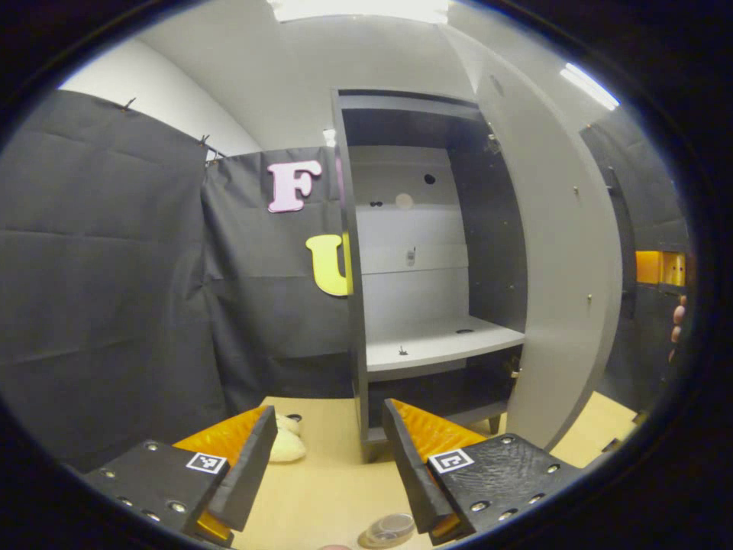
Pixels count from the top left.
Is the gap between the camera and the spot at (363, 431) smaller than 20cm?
No.
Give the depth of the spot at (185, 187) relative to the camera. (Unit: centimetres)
81.4cm.
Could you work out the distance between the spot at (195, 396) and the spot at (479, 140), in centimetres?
137.4cm.
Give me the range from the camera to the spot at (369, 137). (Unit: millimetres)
614mm.
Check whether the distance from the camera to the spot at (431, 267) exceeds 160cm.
No.
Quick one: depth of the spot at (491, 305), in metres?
0.603m.
